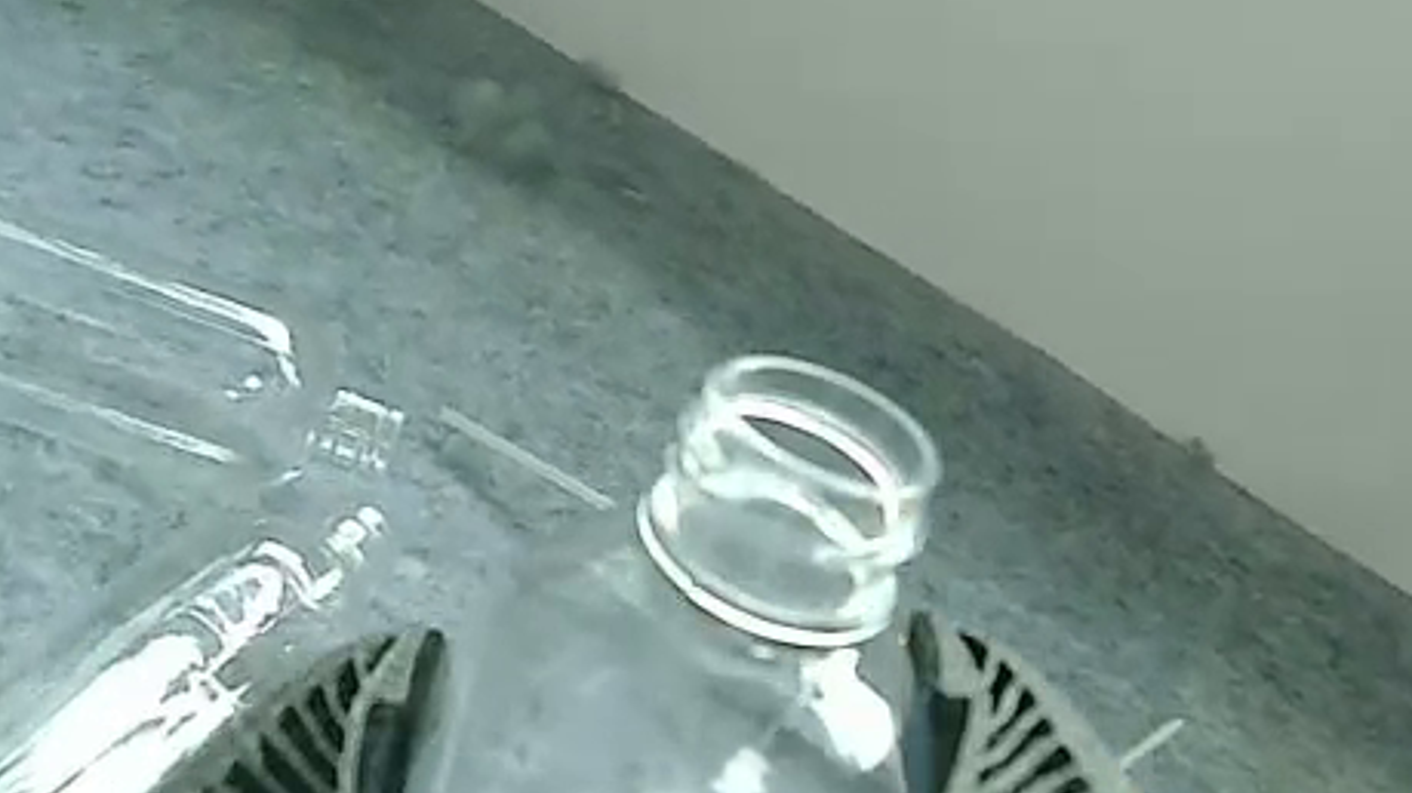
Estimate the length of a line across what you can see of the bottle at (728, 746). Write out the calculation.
Actual size ≈ 3.9 cm
Endpoints: (439, 730), (900, 756)
Size in the image = sqrt((900 - 439)^2 + (756 - 730)^2) = 462 px
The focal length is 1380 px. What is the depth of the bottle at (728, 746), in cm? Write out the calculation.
Depth = focal length * actual size / size in the image = 1380 * 3.9 / 462 = 11.6 cm
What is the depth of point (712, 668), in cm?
11.3
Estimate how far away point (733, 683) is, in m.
0.113
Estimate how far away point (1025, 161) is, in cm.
45.9
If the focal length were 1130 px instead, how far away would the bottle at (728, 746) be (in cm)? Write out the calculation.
Depth = focal length * actual size / size in the image = 1130 * 3.9 / 462 = 9.5 cm
